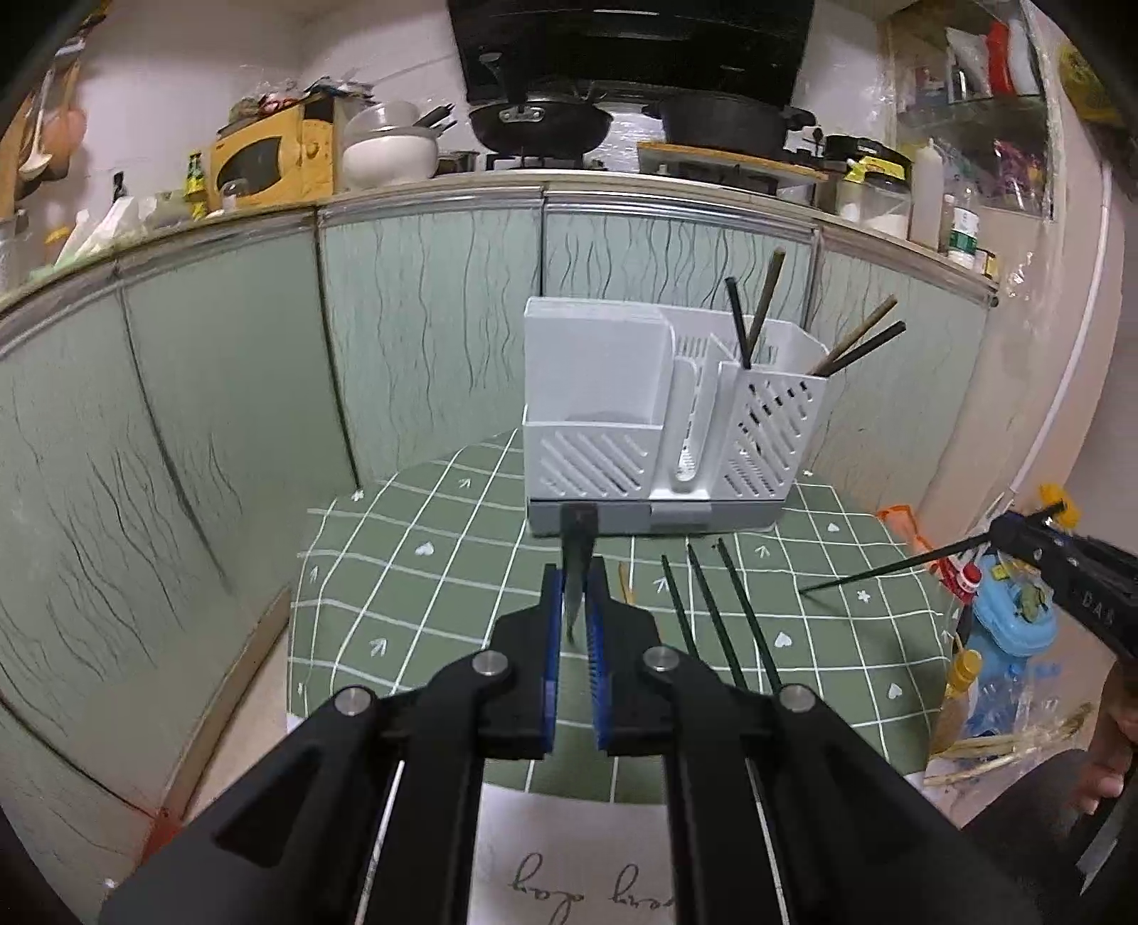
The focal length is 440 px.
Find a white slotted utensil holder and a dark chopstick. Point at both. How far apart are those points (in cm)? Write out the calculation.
White slotted utensil holder: pixel (646, 419), depth ≈ 32.3 cm
Dark chopstick: pixel (717, 617), depth ≈ 30.1 cm
Gap across the image ≈ 15.7 cm
Depth gap = 32.3 - 30.1 = 2.2 cm
Straight-line distance = √(gap across the image² + depth gap²) = √(15.7² + 2.2²) = 15.9 cm
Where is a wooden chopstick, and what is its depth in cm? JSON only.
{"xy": [883, 309], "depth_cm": 23.6}
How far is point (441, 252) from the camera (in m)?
0.661
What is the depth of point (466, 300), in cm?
70.4
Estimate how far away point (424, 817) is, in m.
0.043
